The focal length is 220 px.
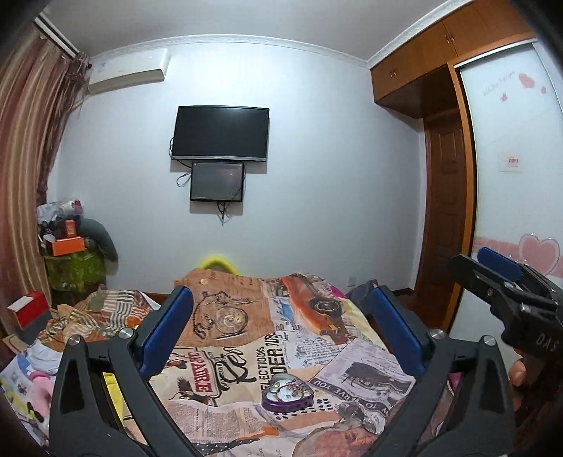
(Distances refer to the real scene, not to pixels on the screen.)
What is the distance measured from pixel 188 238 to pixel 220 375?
52.11 inches

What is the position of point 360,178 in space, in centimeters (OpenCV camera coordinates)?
(70.7, -43.2, 184.0)

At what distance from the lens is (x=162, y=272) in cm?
154.1

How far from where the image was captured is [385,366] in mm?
414

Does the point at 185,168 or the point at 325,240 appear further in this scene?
the point at 325,240

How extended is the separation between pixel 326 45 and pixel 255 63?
751 millimetres

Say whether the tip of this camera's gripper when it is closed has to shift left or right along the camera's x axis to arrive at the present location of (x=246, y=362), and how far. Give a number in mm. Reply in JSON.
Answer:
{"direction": "left", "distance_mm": 94}

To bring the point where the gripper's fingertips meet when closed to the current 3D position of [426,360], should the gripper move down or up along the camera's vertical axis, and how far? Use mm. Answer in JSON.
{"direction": "down", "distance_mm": 21}

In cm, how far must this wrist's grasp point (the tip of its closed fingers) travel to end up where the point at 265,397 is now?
34.7

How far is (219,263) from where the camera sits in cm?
163.9

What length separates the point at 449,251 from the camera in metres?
1.612

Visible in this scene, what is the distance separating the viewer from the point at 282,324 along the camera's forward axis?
714mm

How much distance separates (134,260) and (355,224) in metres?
1.947

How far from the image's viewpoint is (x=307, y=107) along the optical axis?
1.656 metres

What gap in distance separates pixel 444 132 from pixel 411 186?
0.725 meters

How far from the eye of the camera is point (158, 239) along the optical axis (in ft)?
4.944

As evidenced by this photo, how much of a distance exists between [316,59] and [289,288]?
2.019 metres

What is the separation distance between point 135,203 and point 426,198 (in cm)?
277.8

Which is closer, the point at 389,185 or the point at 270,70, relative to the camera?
the point at 270,70

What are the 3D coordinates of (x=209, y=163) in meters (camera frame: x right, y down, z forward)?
(-0.531, -0.459, 1.473)

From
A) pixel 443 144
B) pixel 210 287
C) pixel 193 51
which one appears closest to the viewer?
pixel 210 287

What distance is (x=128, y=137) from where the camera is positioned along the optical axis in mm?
1343

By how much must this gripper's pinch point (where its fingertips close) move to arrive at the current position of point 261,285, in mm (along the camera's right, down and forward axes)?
(-102, 264, 928)

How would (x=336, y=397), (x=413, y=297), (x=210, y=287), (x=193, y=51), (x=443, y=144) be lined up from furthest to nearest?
(x=413, y=297)
(x=443, y=144)
(x=193, y=51)
(x=210, y=287)
(x=336, y=397)

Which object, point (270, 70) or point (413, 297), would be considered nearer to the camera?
point (270, 70)

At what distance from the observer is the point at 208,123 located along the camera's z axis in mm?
1433

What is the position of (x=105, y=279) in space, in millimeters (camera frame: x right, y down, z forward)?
(-1566, 471, 1395)
